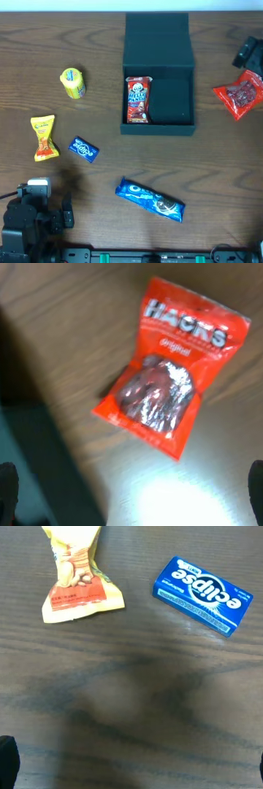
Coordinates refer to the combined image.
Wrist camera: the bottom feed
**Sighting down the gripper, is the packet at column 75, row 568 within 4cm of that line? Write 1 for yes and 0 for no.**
0

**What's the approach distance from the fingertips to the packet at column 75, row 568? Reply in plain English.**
Counting only the direction the gripper points, the packet at column 75, row 568 is ahead of the jaw tips by 0.149m.

